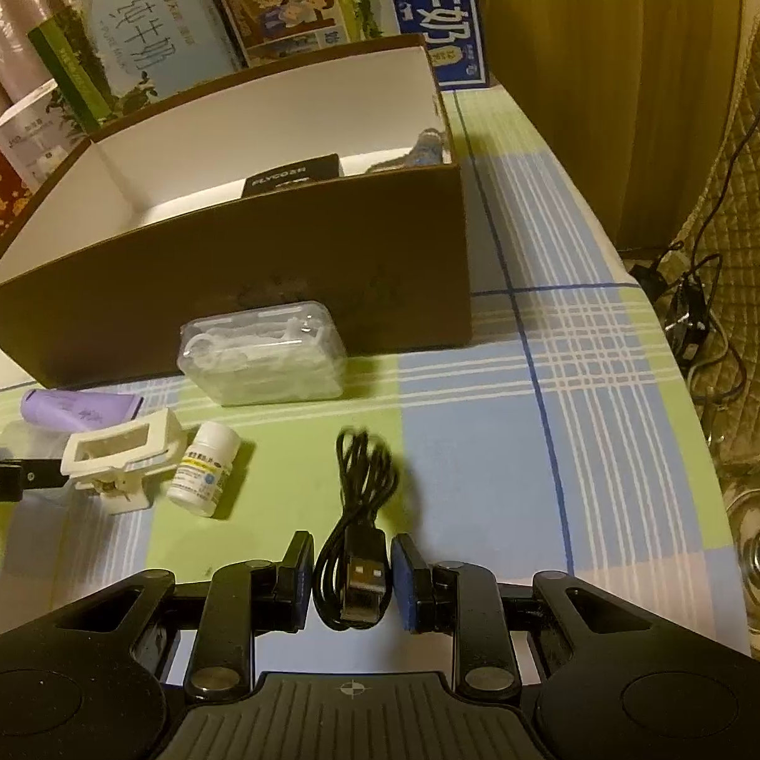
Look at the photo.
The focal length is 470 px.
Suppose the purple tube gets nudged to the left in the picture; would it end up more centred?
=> no
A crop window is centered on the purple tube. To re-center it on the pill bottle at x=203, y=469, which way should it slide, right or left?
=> right
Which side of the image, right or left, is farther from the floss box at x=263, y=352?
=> right
